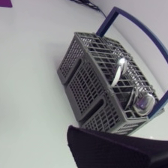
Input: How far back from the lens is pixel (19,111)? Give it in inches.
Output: 11.9 in.
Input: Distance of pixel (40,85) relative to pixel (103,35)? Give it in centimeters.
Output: 18.9 cm.
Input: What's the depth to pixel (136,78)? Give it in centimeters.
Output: 35.8 cm.
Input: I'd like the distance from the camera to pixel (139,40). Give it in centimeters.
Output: 80.8 cm.
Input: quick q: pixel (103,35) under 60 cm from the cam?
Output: Yep.
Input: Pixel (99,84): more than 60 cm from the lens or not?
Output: Nope.
